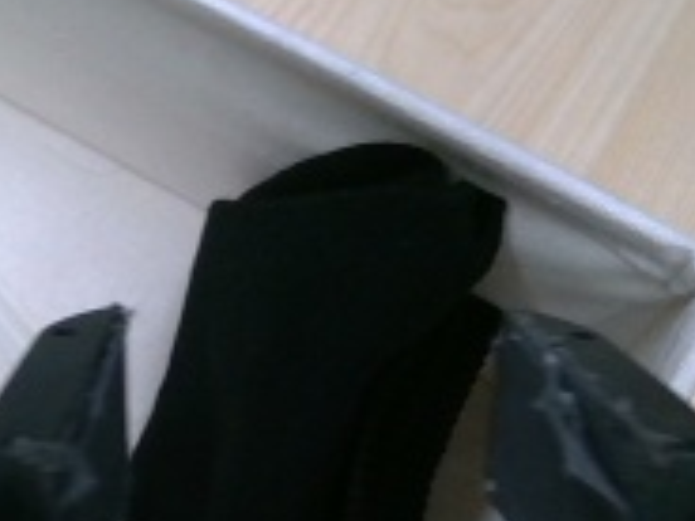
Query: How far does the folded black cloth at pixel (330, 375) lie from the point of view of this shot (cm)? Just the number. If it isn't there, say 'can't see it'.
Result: 17.1
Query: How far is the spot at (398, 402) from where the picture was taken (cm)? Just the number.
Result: 17.8
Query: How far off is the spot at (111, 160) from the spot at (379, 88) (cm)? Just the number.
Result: 13.7
